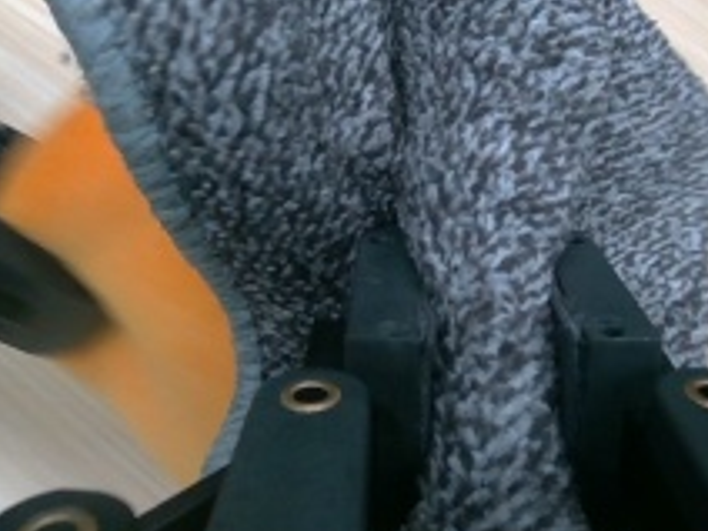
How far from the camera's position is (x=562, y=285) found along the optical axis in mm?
83

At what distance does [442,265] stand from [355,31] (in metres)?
0.032

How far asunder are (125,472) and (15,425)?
0.031m

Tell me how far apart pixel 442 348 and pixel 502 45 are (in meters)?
0.038

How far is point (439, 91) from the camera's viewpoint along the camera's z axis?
0.090 m

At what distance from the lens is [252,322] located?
102 millimetres

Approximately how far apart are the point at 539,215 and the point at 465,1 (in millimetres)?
29

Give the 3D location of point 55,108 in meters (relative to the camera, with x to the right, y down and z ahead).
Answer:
(-0.096, -0.051, 0.238)

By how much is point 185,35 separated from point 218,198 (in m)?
0.020

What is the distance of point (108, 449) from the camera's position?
196 millimetres

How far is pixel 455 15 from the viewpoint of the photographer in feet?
0.293

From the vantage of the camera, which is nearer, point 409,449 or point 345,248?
point 409,449

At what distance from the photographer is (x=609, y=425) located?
2.92 inches

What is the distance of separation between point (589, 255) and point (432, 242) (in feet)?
0.066

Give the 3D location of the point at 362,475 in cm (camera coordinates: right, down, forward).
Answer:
(0.1, 1.7, 6.1)

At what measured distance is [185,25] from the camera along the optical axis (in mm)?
82

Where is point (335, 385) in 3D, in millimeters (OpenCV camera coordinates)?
(-2, 12, 73)

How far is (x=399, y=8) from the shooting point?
0.303 ft

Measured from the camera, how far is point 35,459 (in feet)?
0.632

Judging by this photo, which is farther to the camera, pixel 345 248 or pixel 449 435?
pixel 345 248
